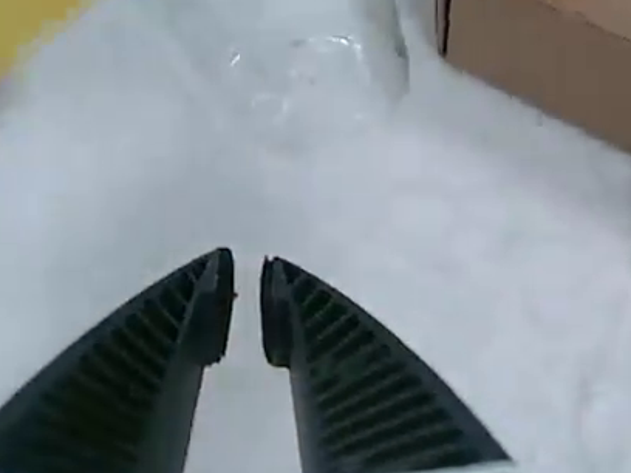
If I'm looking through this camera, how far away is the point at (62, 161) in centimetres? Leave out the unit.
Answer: 26.5
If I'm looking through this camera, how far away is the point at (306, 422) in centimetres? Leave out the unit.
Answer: 9.6
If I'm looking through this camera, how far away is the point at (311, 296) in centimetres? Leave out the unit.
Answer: 12.7
